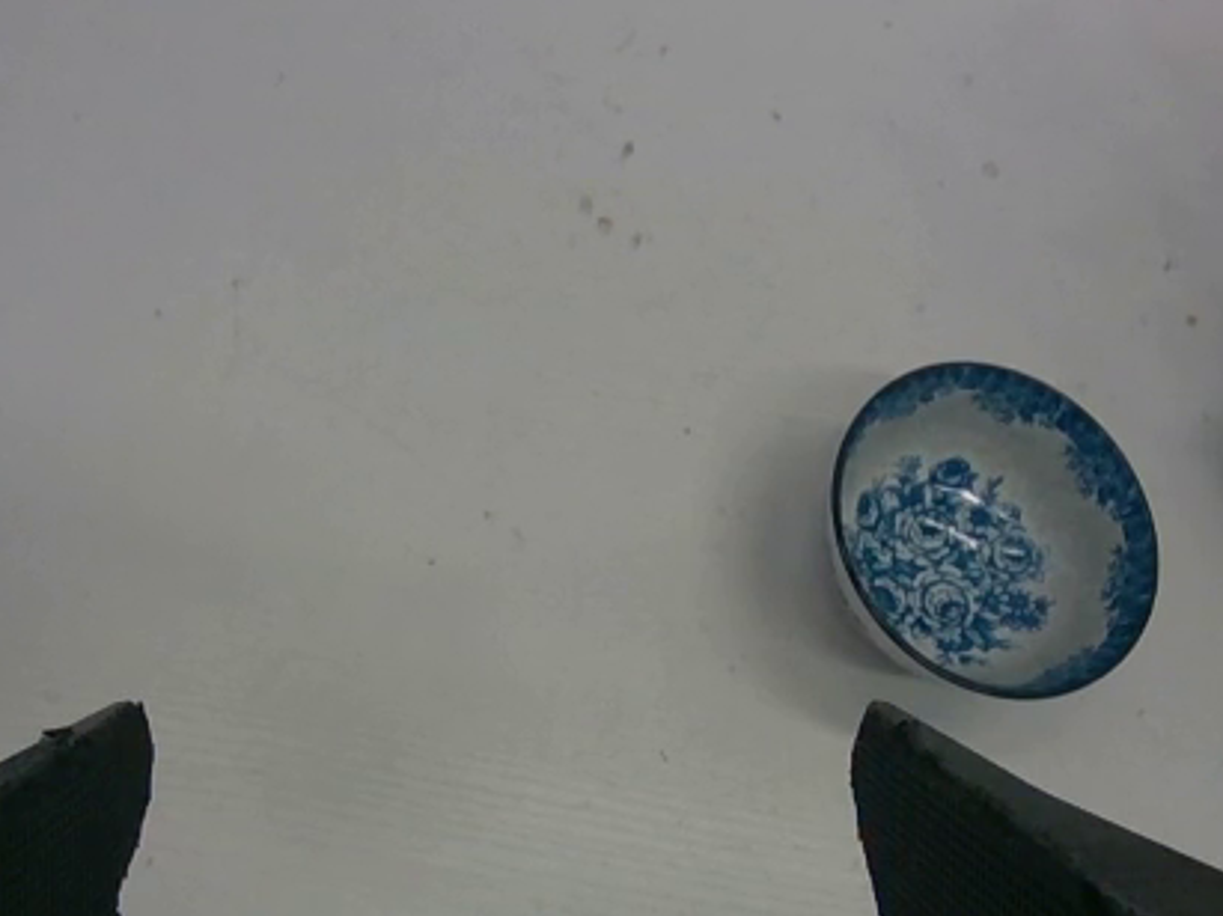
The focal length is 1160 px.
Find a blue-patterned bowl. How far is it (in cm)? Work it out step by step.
Pixel: (992, 524)
Opposite edges: (993, 367), (993, 694)
Apparent size = 694 − 367 = 327 px
Real size ≈ 11.4 cm
Depth = focal length × real size / apparent size = 1160 × 11.4 / 327 = 40.4 cm
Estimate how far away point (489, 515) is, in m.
0.41
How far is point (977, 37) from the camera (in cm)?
51.6
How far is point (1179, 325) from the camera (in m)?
0.49
